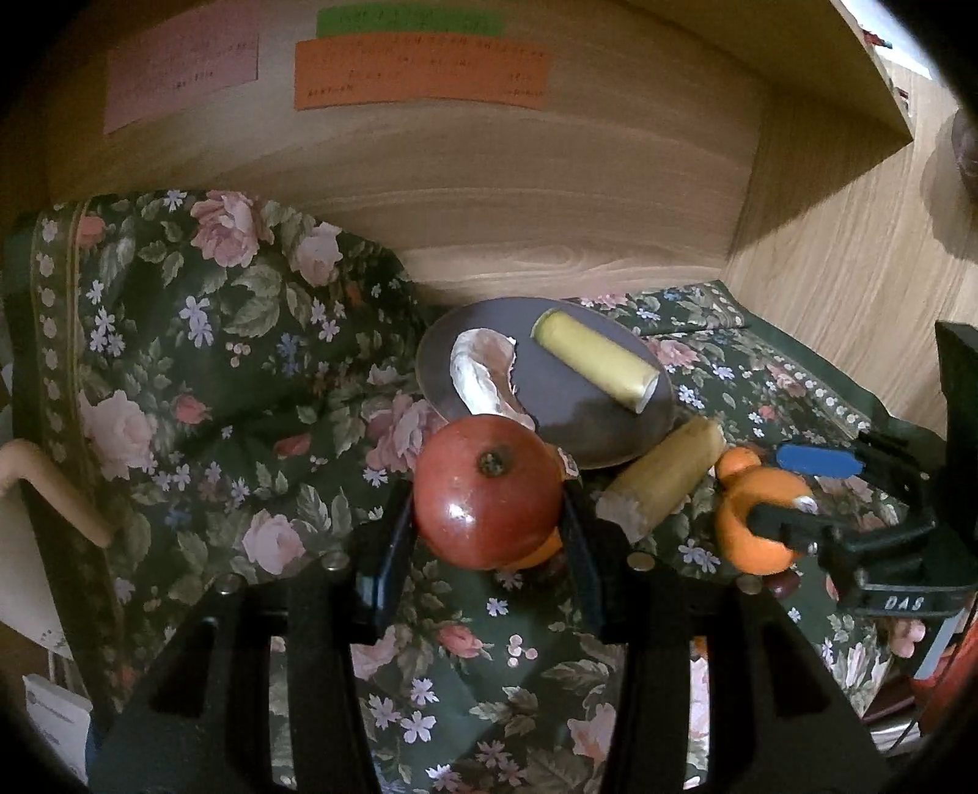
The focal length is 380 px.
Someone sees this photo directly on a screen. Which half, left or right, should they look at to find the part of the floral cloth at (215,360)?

left

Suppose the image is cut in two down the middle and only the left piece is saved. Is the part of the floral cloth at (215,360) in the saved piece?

yes

